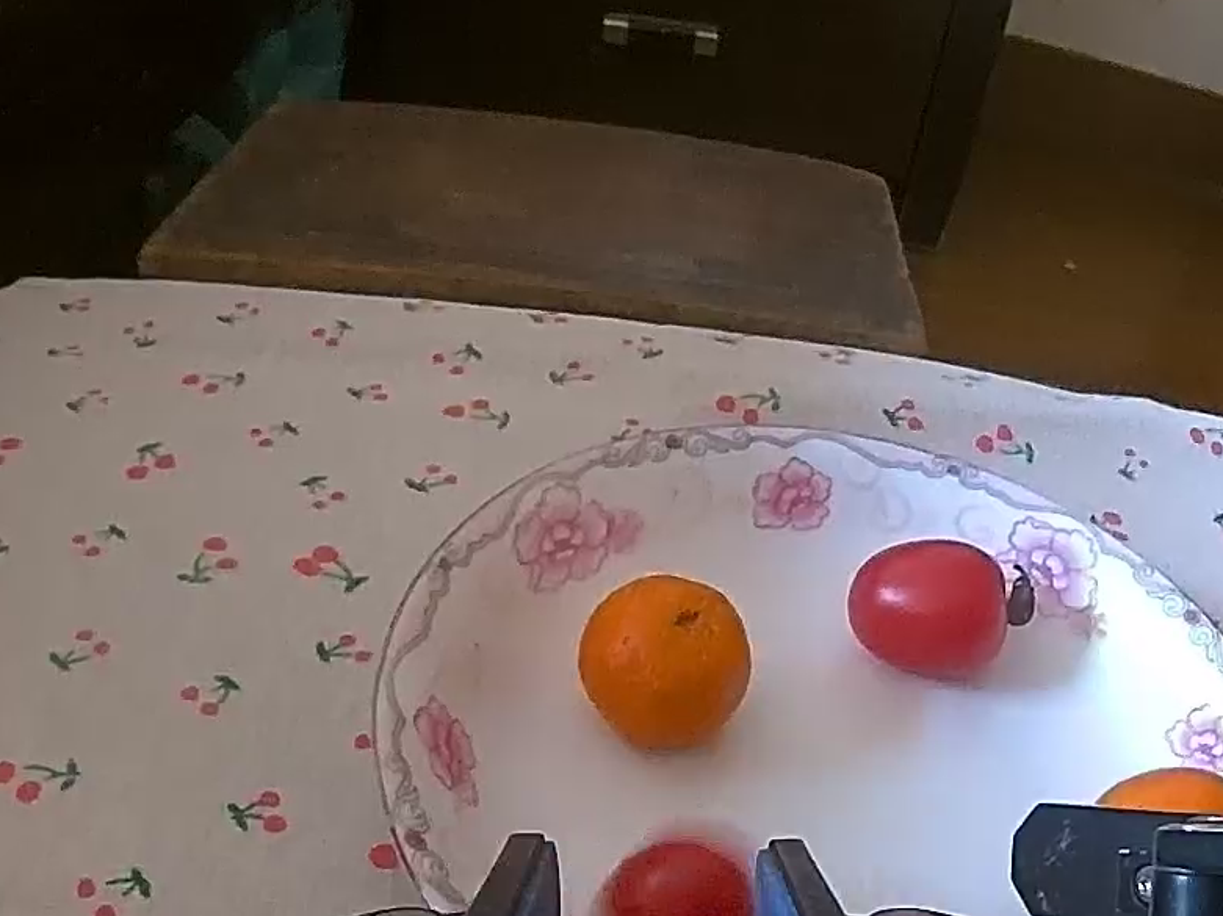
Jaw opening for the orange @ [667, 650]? Around 3 cm, I'd say.
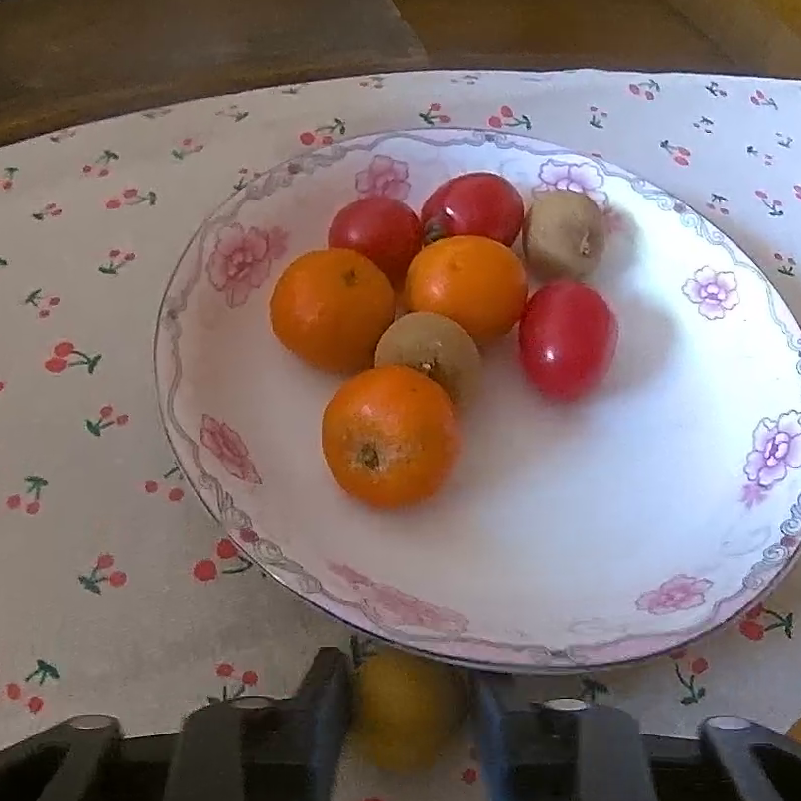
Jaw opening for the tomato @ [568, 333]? Around 3 cm, I'd say.
